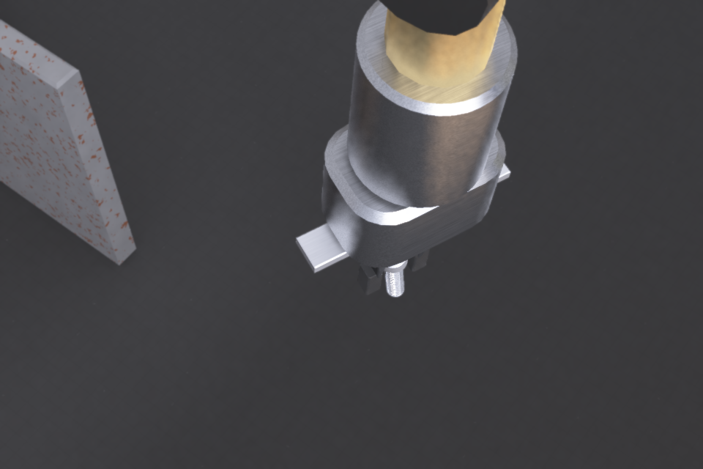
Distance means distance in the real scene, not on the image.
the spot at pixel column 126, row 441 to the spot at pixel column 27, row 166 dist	0.4 meters.
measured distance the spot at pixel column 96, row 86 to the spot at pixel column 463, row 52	1.5 meters.
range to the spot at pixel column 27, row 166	1.6 meters.
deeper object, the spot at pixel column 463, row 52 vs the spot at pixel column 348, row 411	The spot at pixel column 348, row 411.
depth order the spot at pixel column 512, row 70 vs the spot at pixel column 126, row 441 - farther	The spot at pixel column 126, row 441.
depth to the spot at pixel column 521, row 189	1.7 meters.
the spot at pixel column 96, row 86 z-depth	1.9 meters.
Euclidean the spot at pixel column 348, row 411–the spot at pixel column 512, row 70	1.2 meters.
